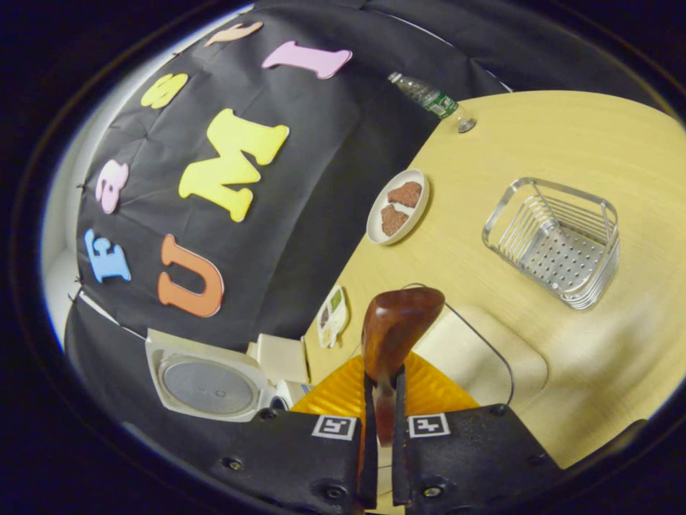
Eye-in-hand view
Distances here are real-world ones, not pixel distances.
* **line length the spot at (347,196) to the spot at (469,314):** 58 cm
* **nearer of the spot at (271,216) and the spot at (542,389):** The spot at (542,389)
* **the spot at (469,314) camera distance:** 23 cm
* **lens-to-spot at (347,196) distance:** 71 cm
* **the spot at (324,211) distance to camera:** 73 cm
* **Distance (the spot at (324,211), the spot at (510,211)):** 57 cm
